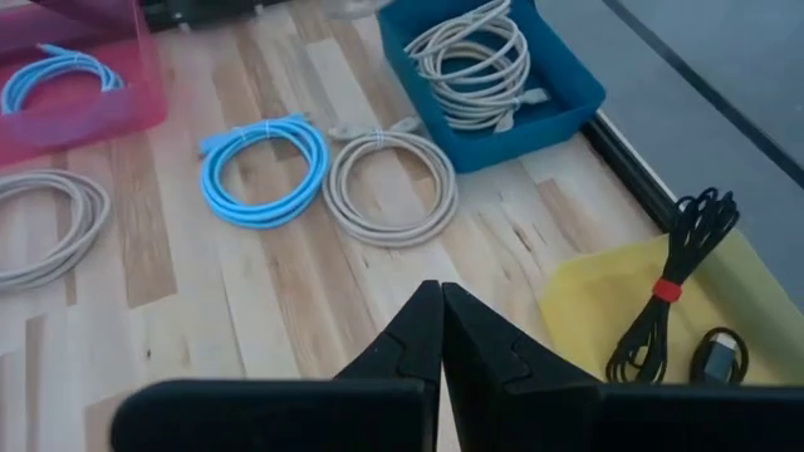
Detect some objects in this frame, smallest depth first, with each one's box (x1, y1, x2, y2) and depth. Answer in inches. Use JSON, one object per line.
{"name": "black cable bundle", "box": [606, 188, 740, 383], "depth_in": 13.4}
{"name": "black USB cable", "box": [690, 326, 749, 384], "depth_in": 14.4}
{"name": "yellow tray", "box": [540, 231, 804, 384], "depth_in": 15.7}
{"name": "coiled beige cable", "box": [0, 170, 111, 293], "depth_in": 17.2}
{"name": "pink plastic bin", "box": [0, 0, 167, 166], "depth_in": 17.2}
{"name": "coiled blue cable", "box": [200, 114, 329, 230], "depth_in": 18.2}
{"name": "teal plastic bin", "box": [378, 0, 606, 172], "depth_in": 19.0}
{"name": "coiled beige cable", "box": [323, 118, 457, 247], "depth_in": 19.1}
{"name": "coiled beige cable", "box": [405, 0, 548, 132], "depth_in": 19.2}
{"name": "coiled blue cable", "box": [0, 44, 124, 114], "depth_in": 20.2}

